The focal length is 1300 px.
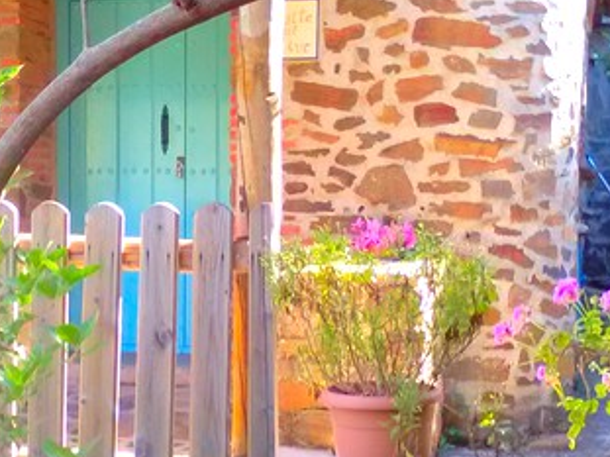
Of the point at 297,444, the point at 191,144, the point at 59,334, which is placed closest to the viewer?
the point at 59,334

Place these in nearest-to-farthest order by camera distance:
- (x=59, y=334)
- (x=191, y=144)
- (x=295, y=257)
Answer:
(x=59, y=334) → (x=295, y=257) → (x=191, y=144)

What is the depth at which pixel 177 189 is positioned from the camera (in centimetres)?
709

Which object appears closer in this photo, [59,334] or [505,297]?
[59,334]

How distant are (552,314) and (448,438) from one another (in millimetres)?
967

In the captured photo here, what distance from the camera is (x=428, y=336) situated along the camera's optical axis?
346 cm

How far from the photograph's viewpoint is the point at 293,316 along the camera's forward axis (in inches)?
145

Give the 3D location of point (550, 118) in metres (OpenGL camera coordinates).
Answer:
(1.23, 0.55, -6.69)

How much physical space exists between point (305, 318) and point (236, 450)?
0.44 metres

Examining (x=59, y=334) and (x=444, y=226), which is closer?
(x=59, y=334)

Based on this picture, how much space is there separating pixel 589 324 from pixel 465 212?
3.13m

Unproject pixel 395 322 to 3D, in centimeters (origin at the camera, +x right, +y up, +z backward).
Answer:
(23, -24, -340)

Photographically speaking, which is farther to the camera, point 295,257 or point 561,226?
point 561,226

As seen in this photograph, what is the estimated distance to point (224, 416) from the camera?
3561 mm

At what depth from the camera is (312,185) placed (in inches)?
263

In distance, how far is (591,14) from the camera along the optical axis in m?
9.79

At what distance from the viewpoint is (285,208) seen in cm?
675

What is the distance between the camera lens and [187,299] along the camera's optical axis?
21.9 feet

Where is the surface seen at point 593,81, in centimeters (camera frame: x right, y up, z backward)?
(280, 143, -1306)

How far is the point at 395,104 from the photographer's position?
6.64 meters

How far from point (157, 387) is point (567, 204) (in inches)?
154

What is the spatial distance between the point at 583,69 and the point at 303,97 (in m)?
1.99

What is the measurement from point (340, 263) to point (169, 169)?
12.0ft
